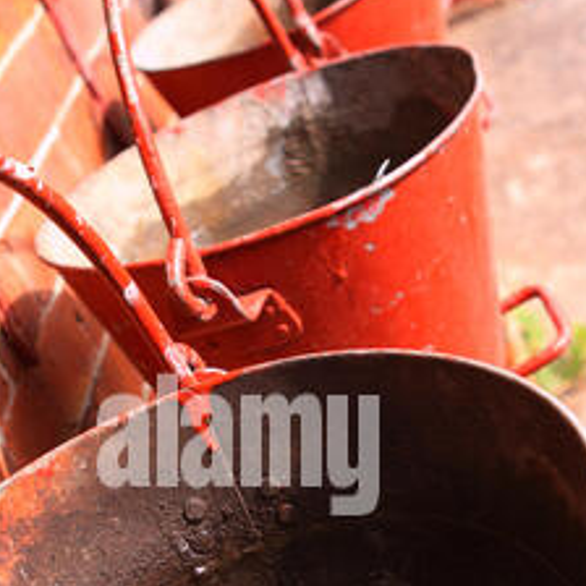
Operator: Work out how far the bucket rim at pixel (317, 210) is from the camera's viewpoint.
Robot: About 99.4 centimetres.
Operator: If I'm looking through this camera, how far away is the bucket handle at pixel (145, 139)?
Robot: About 96.7 centimetres.
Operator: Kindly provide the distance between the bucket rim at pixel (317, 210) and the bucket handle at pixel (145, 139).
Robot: About 11.0 centimetres.
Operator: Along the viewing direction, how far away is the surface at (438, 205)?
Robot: About 104.1 centimetres.
